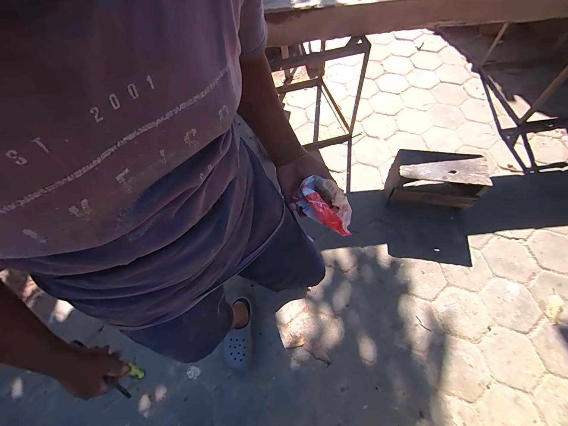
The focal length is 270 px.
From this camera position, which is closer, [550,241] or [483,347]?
[483,347]

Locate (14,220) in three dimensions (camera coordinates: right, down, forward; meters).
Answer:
(-0.159, 0.005, 0.162)

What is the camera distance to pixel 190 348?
0.64 metres

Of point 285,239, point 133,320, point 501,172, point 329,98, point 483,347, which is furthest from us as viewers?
point 329,98

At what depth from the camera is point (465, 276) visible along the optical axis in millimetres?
1132

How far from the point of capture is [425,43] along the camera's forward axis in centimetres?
184.1

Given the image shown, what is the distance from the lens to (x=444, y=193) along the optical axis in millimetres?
1183

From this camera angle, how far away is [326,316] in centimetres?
111.1

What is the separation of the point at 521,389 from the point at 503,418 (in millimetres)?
123

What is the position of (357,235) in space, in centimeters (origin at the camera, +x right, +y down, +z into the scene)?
(34.5, 10.4, 128.3)

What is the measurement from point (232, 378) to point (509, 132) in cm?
171.5

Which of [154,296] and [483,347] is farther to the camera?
[483,347]

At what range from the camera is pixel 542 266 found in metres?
1.13

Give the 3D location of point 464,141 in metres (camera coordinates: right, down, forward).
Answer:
(1.000, -0.395, 1.516)

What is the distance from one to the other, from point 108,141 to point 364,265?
3.756ft

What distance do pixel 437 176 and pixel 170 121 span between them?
1136mm

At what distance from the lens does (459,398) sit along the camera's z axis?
0.94 meters

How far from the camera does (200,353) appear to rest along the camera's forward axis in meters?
0.65

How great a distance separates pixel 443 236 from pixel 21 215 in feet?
4.43

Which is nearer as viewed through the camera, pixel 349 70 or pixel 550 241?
pixel 550 241

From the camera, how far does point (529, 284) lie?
1.09 m

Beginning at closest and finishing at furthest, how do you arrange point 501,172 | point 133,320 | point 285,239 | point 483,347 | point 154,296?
point 154,296
point 133,320
point 285,239
point 483,347
point 501,172

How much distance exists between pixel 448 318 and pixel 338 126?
3.578 feet
